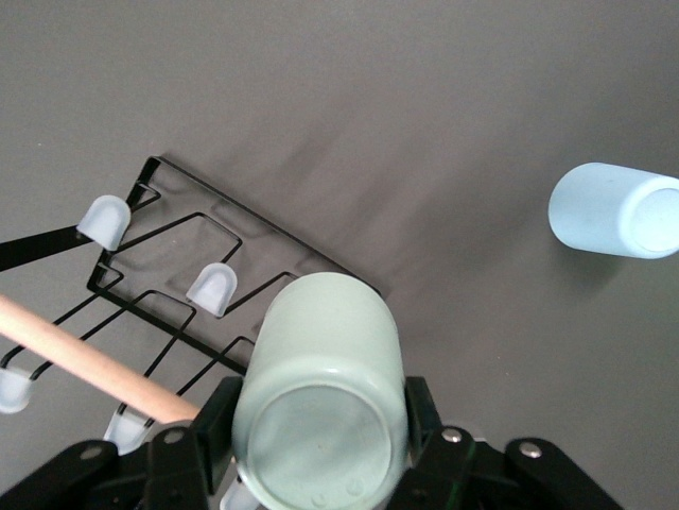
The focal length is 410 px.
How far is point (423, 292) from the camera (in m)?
0.371
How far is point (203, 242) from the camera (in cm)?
35.6
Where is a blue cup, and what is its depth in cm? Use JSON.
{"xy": [616, 208], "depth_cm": 28.3}
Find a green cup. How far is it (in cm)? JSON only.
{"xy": [324, 397], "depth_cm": 12.4}
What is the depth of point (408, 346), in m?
0.381
